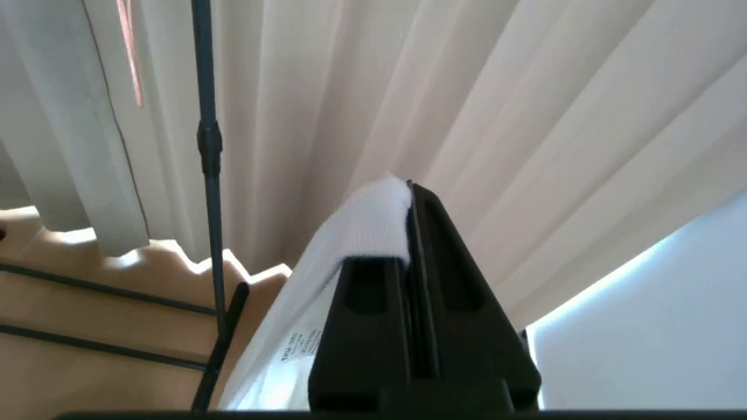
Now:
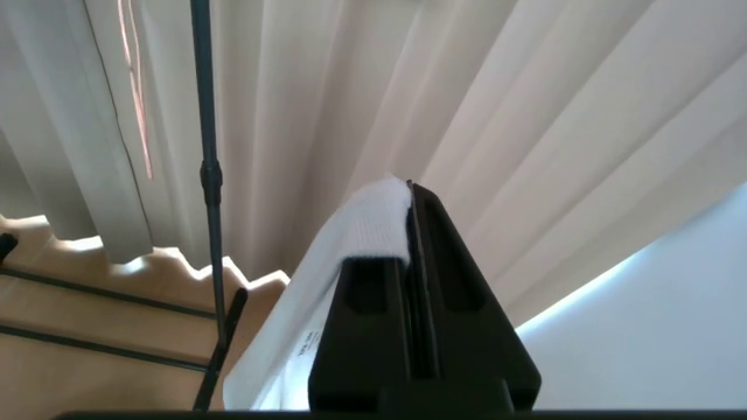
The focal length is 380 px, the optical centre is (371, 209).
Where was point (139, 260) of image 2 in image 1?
[134, 253]
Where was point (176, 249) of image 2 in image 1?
[174, 241]
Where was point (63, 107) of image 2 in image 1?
[52, 82]
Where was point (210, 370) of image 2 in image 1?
[209, 369]
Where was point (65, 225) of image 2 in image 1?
[56, 217]
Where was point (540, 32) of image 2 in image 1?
out of view
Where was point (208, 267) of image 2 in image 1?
[207, 260]
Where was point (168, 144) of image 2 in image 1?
[165, 123]
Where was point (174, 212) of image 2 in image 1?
[172, 202]
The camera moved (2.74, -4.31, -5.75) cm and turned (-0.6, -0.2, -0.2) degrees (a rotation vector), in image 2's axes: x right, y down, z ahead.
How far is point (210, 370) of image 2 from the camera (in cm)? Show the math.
Match in image 1: (209, 369)
Lens distortion: small
Without the rotation = (209, 369) rotated by (0.6, 0.2, 0.2) degrees = (211, 364)
Shift in y = 364 - 370 = -6 px, too small to triangulate
Depth by eye ~ 112.4 cm
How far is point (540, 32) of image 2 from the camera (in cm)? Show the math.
Match in image 1: out of view, so can't triangulate
Depth by eye ~ 60.6 cm
